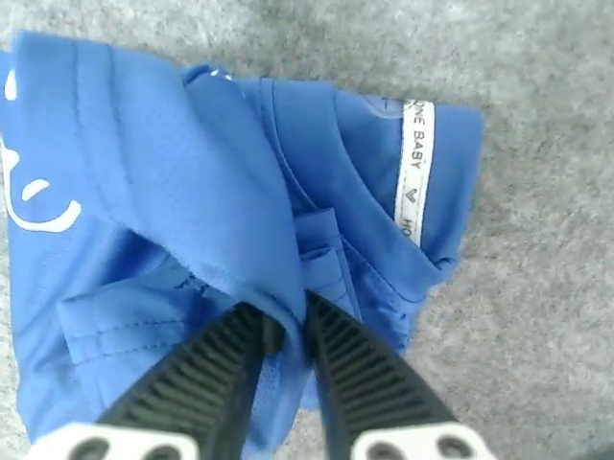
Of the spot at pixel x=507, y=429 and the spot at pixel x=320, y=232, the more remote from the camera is the spot at pixel x=507, y=429.
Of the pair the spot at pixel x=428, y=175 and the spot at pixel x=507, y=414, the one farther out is the spot at pixel x=507, y=414.
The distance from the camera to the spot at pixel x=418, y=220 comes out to 15.9 cm.
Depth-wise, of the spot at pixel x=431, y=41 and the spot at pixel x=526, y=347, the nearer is the spot at pixel x=431, y=41.
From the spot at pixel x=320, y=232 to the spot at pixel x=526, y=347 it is 11.5 cm.
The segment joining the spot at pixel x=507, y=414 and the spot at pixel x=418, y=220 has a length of 11.6 cm.
